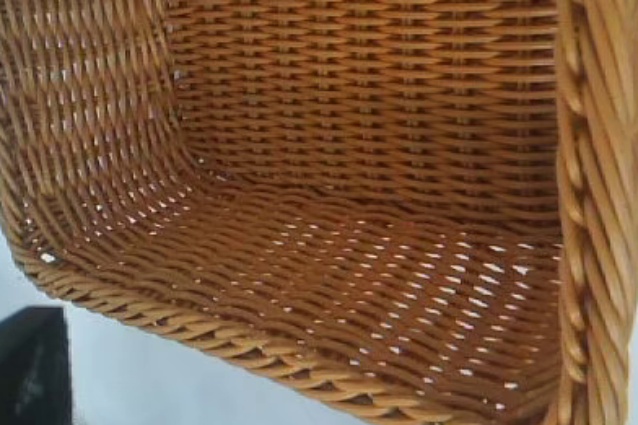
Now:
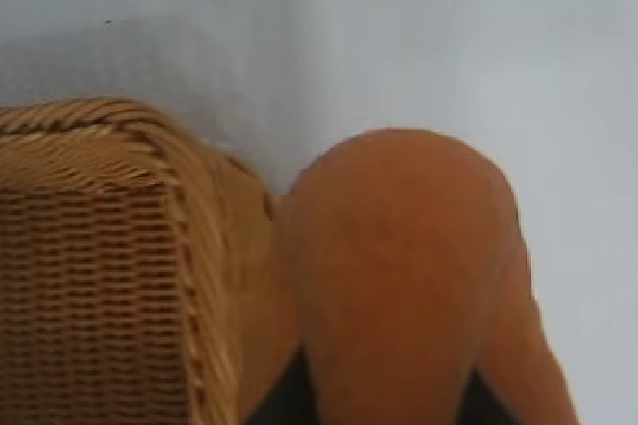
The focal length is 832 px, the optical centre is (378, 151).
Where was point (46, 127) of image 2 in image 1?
out of view
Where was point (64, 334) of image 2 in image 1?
[340, 81]
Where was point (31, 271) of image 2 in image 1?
[302, 2]
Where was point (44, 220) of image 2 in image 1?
out of view
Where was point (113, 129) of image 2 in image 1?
out of view
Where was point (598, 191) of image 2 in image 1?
out of view
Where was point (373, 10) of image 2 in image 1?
out of view
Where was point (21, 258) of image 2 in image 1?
out of view
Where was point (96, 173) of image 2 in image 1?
out of view
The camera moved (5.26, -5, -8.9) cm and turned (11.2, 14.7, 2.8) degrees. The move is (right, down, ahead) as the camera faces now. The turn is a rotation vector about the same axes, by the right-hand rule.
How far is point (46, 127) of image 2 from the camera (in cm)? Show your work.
In image 1: out of view, so can't triangulate
Depth: about 29.1 cm
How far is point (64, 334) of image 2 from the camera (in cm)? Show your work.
In image 1: (340, 81)
Lens distortion: small
Without the rotation = (340, 81) rotated by (-11.2, -14.7, -2.8) degrees = (118, 253)
Parallax in y = 253 - 334 = -81 px
Pixels from centre = 253 - 151 = 102 px
Depth = (focal length * move down - pixels from centre * move ahead) / parallax = (832 * (-5) - 102 * (-8.9)) / (-81) = (-4160 - (-907.8)) / (-81) = -3252.2 / (-81) = 40.2 cm
